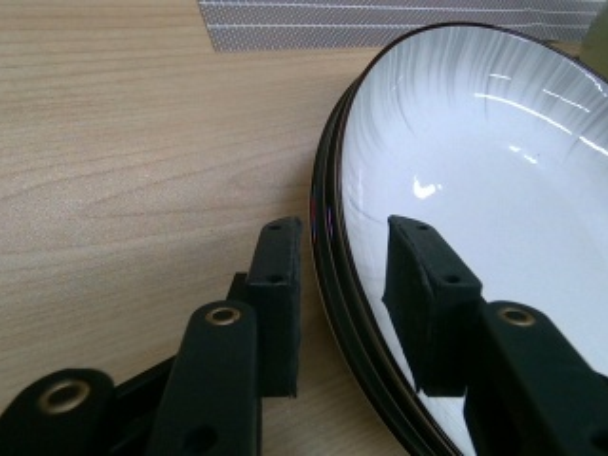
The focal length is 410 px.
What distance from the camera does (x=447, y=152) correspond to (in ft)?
0.588

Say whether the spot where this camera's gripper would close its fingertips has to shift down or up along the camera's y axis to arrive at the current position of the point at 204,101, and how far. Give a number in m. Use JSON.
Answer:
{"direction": "up", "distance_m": 0.056}

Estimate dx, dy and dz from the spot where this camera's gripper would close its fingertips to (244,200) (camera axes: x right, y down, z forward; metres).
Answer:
(-0.033, -0.017, 0.039)

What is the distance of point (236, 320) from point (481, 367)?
0.041 metres

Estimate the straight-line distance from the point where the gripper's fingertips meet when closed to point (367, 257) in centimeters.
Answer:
3.2

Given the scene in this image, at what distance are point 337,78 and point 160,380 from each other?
16.1cm

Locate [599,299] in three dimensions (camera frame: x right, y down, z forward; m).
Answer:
(0.130, 0.032, 0.181)

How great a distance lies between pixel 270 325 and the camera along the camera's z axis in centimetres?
7.5

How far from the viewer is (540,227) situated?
18.7cm

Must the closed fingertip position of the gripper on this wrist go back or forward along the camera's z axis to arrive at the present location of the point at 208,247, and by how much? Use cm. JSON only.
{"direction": "forward", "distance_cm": 2.8}

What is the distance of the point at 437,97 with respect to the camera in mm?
173

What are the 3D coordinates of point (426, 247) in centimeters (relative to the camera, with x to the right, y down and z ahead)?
(2.5, 0.4, 8.5)

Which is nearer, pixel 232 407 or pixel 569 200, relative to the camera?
pixel 232 407

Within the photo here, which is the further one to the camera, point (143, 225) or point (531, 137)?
point (531, 137)

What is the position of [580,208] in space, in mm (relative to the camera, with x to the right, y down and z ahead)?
(130, -9, 193)

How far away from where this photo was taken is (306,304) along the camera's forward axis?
0.143 m

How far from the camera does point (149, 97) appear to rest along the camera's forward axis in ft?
0.500

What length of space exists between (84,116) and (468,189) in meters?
0.154

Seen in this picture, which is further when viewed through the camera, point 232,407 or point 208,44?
point 208,44

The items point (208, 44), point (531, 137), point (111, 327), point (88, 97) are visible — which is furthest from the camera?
point (531, 137)

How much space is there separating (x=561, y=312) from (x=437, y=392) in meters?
0.131

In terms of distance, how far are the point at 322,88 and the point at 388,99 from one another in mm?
40

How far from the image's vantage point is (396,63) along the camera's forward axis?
0.475 ft

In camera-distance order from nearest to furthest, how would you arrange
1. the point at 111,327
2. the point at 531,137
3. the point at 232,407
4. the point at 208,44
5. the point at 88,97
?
the point at 232,407 → the point at 111,327 → the point at 88,97 → the point at 208,44 → the point at 531,137

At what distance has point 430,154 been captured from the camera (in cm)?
17.5

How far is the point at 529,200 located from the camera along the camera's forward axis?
190 millimetres

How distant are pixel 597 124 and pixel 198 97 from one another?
7.01 inches
